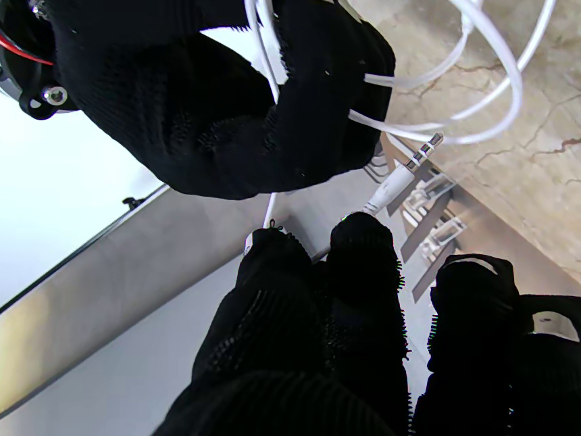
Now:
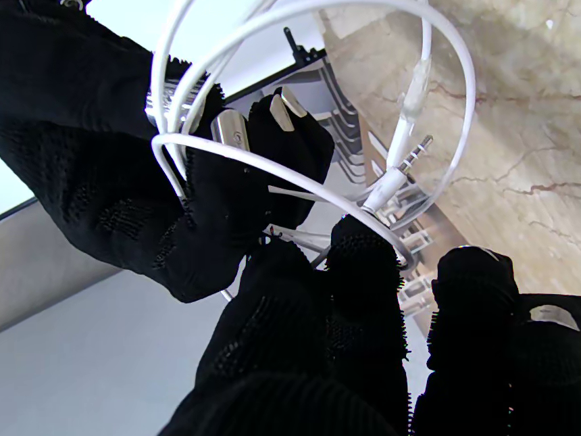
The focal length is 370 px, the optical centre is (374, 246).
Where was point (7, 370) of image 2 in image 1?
[82, 403]
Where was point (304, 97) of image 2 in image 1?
hidden
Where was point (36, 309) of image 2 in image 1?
[101, 343]
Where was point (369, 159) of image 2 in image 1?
[391, 158]
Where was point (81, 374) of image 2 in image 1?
[148, 398]
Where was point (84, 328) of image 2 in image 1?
[146, 356]
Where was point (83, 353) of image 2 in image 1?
[148, 379]
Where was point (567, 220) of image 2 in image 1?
out of view
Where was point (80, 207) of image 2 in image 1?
moved
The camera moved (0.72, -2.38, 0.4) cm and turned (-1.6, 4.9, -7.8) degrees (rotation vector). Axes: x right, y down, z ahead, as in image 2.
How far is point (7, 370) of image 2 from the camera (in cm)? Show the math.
Match in image 1: (82, 403)
Lens distortion: too large to triangulate
Depth by eye: about 64.4 cm
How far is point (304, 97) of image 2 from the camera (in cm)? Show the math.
Match in image 1: hidden, so can't triangulate
Depth by eye: about 88.4 cm
